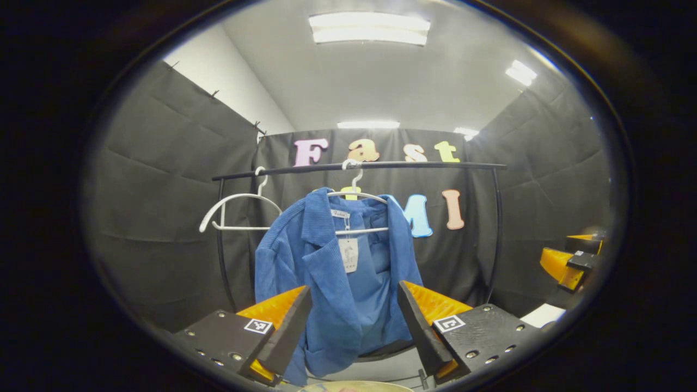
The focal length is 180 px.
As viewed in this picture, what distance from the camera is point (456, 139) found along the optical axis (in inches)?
44.29

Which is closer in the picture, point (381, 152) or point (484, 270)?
point (484, 270)

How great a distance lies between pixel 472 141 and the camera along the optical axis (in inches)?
42.51

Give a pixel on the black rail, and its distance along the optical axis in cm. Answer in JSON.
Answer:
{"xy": [362, 165], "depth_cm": 43.2}

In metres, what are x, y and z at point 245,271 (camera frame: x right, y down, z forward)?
(-0.668, 0.538, 0.900)

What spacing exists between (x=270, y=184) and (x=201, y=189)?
1.772 ft

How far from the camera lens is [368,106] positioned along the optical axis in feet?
8.73

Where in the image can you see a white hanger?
(356, 193)

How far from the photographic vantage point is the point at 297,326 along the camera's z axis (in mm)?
92

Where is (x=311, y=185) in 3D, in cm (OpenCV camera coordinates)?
(-25.5, -10.5, 117.2)

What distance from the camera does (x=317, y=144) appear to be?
1357 millimetres

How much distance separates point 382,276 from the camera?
46.5cm

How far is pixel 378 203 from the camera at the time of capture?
465mm

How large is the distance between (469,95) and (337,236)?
9.676 ft

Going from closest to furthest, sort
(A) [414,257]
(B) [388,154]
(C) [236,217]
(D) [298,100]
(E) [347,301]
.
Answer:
(E) [347,301] < (A) [414,257] < (C) [236,217] < (B) [388,154] < (D) [298,100]

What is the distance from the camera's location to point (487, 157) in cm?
98.7

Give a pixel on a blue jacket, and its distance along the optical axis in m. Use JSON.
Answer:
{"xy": [337, 283], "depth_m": 0.290}

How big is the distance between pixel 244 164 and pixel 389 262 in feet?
4.39

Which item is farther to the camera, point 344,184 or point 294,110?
point 294,110

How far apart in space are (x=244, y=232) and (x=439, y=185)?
1345 millimetres
